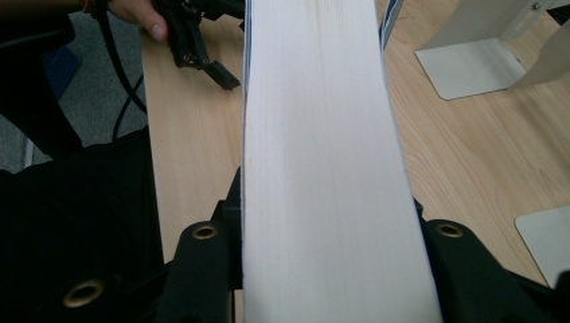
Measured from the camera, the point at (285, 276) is 2.5 inches away.
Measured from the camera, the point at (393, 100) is 14.2 inches away.
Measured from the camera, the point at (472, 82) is 14.9 inches away.
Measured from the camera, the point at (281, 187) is 2.9 inches away.
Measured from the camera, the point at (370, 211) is 2.8 inches away.
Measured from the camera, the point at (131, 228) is 12.8 inches away.
